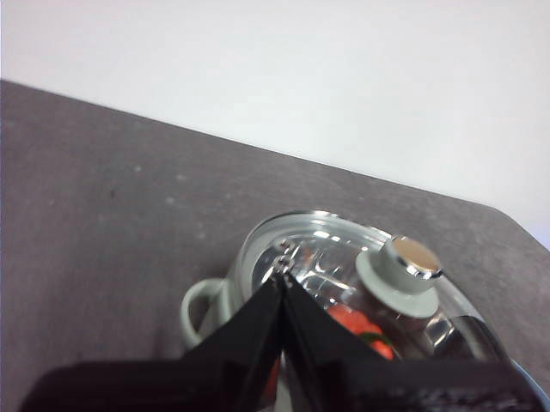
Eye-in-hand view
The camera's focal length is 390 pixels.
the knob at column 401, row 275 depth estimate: 11in
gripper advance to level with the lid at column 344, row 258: 10in
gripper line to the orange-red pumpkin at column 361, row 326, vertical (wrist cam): 5in down
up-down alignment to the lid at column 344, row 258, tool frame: 5in down
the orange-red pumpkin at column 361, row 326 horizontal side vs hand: right
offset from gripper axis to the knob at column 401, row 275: 3in right and 3in down
